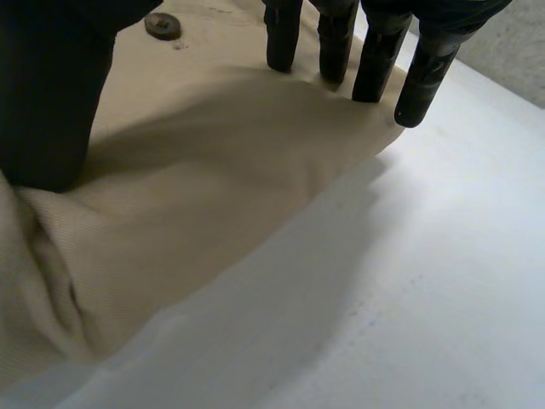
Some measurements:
> So how far away from us is point <191, 344> in this picture? Reply in plain English.
It's 21.5 cm away.
> distance camera point <494, 54>
Reply in plain English.
It's roughly 53.0 cm from the lens.
> Is point <430, 178> or is point <473, 122> the farther one from the camera? Reply in plain English.
Point <473, 122> is deeper.
> Point <467, 285> and point <464, 165>: distance? Reply in plain English.
It's about 14.9 cm.
> What depth does the camera see point <379, 198> at? Reply in plain English.
I'd say 31.8 cm.
> what is distance of point <467, 285> to the camera
Reply in plain English.
Roughly 28.5 cm.
> Please compute the straight-line distance between point <494, 54> and point <191, 344>. Reply in plain English.
Roughly 61.1 cm in a straight line.
